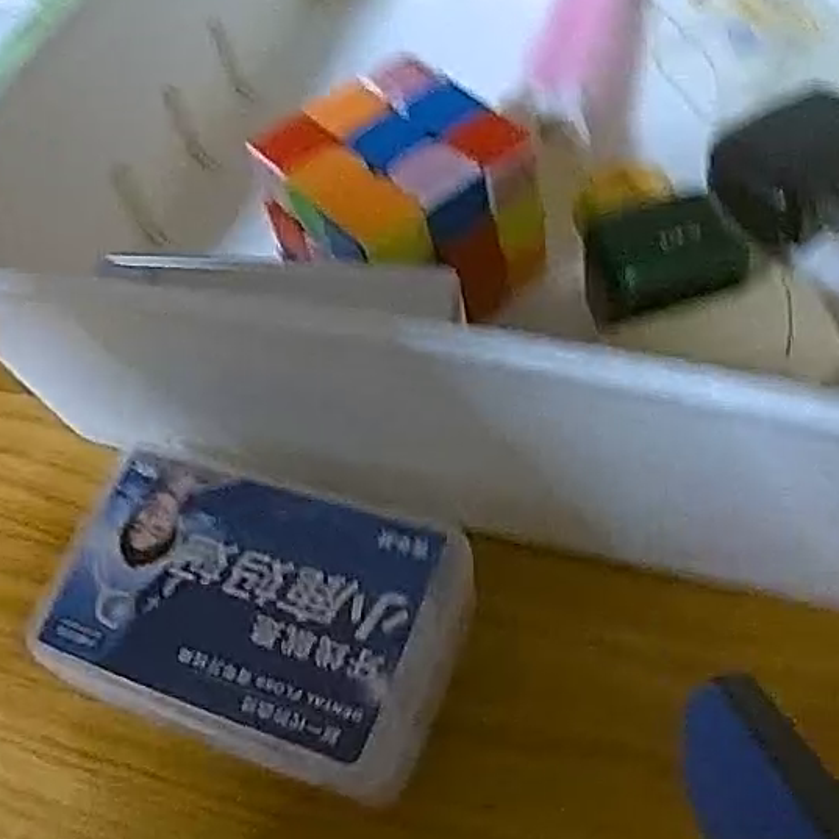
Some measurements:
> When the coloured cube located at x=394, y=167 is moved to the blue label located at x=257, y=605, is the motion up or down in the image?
Down.
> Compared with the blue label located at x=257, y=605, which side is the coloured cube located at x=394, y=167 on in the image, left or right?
Right.
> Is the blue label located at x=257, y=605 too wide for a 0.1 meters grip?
No.
